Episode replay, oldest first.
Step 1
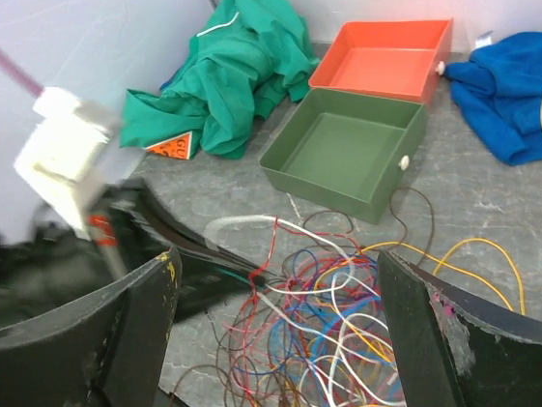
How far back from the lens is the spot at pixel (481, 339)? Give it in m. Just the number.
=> 0.071
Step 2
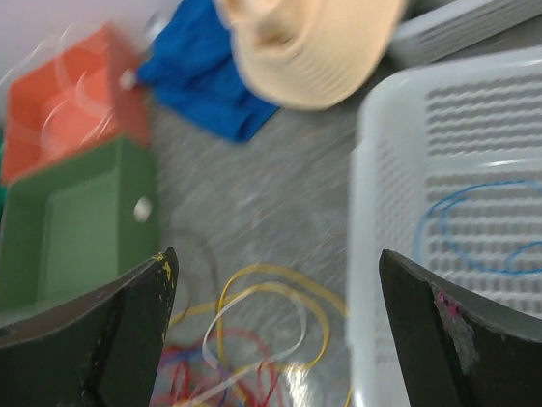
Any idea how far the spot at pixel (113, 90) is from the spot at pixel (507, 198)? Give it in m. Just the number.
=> 0.463
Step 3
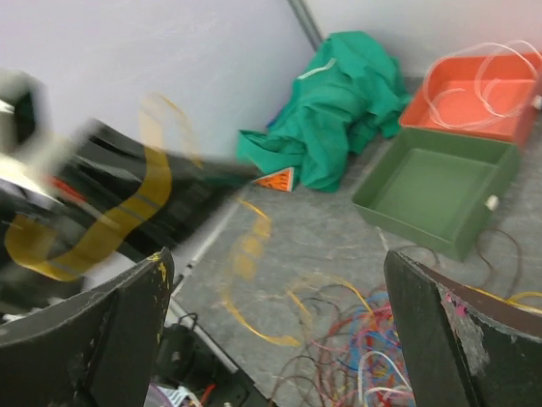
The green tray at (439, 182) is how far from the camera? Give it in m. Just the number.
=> 0.636
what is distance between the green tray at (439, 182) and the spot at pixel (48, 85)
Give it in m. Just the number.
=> 0.702
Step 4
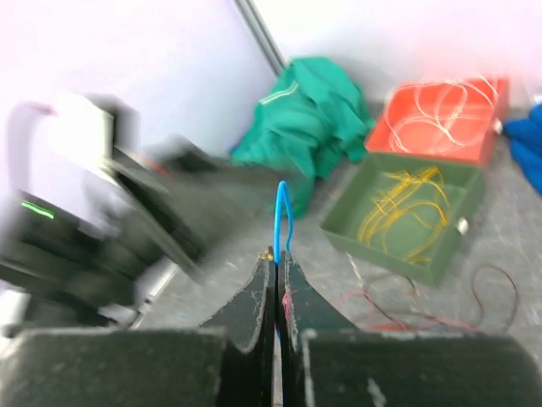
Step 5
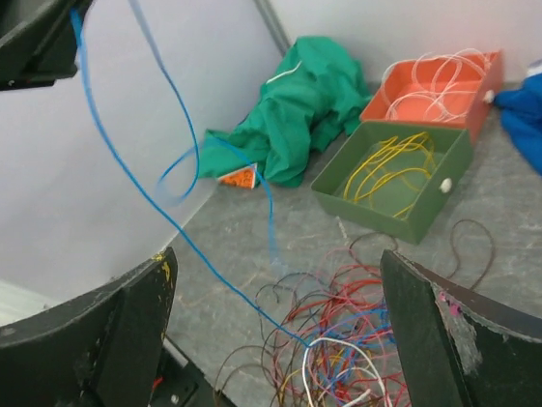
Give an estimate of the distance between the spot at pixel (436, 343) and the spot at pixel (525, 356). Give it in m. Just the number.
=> 0.037
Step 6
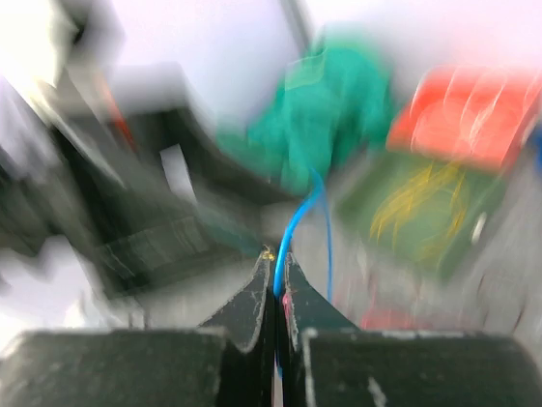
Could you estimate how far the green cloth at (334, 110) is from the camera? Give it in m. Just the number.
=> 0.688
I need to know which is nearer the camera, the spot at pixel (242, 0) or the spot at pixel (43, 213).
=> spot at pixel (43, 213)
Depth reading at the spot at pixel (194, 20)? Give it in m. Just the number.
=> 0.768
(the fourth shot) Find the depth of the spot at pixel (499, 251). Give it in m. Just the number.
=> 0.515
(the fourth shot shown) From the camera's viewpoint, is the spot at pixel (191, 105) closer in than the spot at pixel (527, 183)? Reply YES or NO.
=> NO.
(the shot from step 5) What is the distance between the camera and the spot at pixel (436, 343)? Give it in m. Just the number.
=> 0.096
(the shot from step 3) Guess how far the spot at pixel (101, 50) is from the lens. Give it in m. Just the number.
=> 0.706
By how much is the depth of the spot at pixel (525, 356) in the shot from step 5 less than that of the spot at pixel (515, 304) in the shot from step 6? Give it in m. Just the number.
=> 0.409
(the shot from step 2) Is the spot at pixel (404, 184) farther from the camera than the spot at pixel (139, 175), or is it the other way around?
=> spot at pixel (139, 175)
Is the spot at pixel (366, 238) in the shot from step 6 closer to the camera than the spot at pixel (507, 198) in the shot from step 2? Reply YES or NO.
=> NO.
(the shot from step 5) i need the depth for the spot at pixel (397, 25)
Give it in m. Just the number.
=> 0.756
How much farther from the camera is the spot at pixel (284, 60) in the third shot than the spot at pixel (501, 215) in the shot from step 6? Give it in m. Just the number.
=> 0.403
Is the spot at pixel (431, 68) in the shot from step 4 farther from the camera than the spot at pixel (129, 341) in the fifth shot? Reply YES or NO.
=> YES.
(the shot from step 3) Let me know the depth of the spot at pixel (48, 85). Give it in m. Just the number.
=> 0.672
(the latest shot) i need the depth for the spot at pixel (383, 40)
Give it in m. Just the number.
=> 0.788
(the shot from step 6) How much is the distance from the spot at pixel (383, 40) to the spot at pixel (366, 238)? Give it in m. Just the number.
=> 0.461
